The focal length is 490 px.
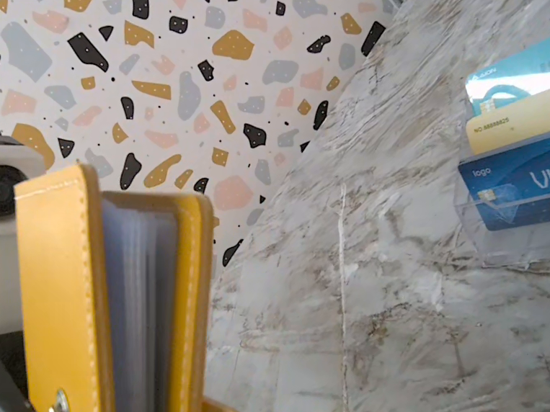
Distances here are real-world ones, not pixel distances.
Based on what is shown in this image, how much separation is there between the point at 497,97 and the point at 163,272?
13.15 inches

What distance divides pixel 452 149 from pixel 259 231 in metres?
0.293

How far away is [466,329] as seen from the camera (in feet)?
1.108

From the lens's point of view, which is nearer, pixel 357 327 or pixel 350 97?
pixel 357 327

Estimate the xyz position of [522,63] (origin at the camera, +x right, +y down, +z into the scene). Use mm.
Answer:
(169, -92, 350)

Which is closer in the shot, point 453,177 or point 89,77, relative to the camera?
point 453,177

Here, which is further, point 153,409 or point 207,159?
point 207,159

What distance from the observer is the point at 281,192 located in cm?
69.3

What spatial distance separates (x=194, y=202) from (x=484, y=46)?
510 mm

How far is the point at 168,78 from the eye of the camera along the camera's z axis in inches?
27.72

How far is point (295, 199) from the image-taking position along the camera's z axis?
64.8 centimetres

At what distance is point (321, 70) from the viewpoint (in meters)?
0.788

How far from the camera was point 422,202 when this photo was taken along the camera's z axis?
45.0 centimetres

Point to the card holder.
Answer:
(65, 319)

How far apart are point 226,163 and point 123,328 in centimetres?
66.2

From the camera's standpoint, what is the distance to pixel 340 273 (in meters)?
0.480

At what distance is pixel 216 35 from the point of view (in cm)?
72.1

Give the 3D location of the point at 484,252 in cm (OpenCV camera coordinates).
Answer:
(14.9, 3.2, 35.8)
